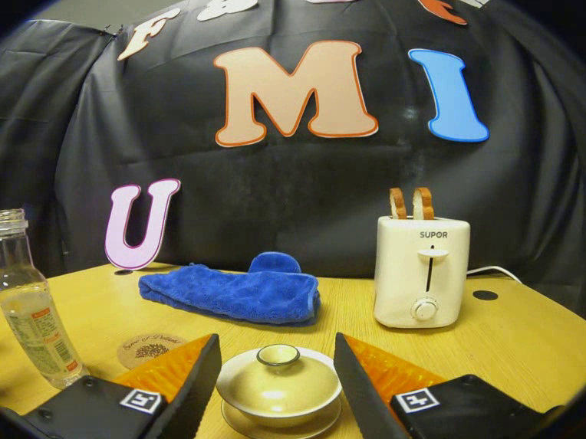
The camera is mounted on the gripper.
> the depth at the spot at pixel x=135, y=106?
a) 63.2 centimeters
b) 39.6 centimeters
a) 63.2 centimeters
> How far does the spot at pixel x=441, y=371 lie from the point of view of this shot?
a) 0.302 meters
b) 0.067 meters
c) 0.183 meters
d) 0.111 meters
c) 0.183 meters
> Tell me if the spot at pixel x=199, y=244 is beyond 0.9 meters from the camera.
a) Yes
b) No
b) No
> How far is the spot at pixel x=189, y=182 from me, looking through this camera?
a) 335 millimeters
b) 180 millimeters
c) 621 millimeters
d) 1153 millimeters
c) 621 millimeters
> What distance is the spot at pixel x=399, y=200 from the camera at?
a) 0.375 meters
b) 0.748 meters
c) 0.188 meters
a) 0.375 meters
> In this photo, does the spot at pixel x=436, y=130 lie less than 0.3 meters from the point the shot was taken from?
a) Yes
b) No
b) No
